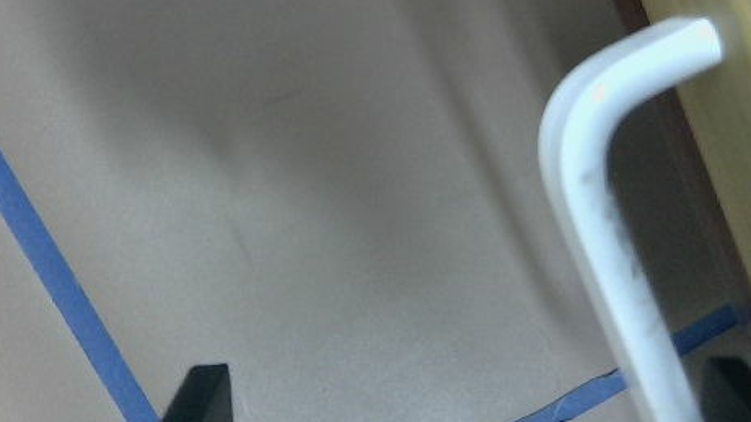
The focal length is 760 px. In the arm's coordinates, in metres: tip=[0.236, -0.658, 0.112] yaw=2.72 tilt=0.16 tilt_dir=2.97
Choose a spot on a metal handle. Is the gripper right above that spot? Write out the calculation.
Metal handle: at (608, 202)
Where the gripper would land: (387, 242)
Gap right in the picture ≈ 0.016 m
Gap up in the picture ≈ 0.045 m
Picture right, in the arm's axes = (cos(yaw), sin(yaw)) = (cos(2.72), sin(2.72)) = (-0.912, 0.409)
Picture up, in the arm's axes = (-sin(yaw), cos(yaw)) = (-0.409, -0.912)
Move = gap right * picture right + gap up * picture up = 0.016 * (-0.912, 0.409) + 0.045 * (-0.409, -0.912) = (-0.033, -0.034) m
New position = tip + move = (0.236, -0.658) + (-0.033, -0.034) = (0.203, -0.692) m
Length of the move = sqrt((-0.033)^2 + (-0.034)^2) = 0.047 m
Lined up (within 0.02 m)? 0.047 >= 0.02, so no
